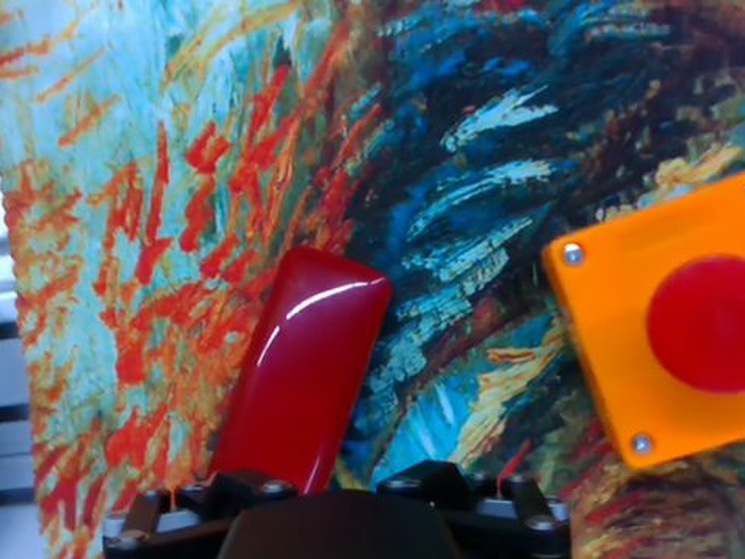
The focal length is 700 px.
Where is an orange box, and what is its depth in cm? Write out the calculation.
Position in the image: (709, 357)
Opposite edges: (657, 206), (739, 439)
Size in pixels = √((739 − 657)² + (439 − 206)²) = 247 px
True size ≈ 7.8 cm
Depth = focal length × true size ÷ size in pixels = 700 × 7.8 ÷ 247 = 22.1 cm
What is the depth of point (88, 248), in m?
0.330
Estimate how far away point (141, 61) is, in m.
0.323
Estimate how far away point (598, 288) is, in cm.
23.0
